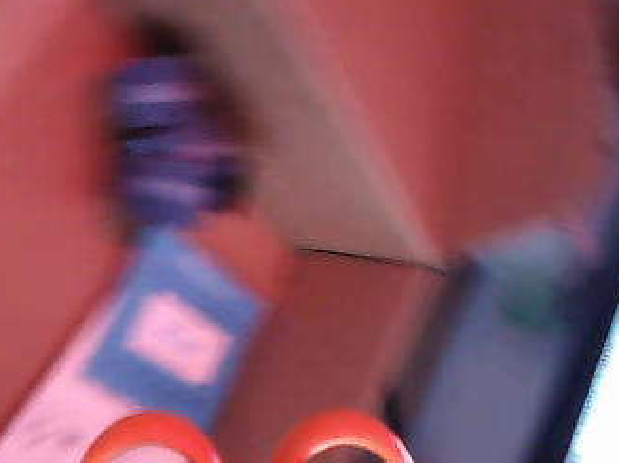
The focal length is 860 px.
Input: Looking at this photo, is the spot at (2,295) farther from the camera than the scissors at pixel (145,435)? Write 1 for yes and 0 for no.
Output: 1
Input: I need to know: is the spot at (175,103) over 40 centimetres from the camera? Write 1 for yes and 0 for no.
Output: 0
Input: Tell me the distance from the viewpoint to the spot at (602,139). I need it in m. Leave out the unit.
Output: 0.361
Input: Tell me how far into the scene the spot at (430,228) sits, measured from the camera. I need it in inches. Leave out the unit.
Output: 14.0
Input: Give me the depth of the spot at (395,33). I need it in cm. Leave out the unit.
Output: 36.2
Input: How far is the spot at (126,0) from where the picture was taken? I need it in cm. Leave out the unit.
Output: 27.7
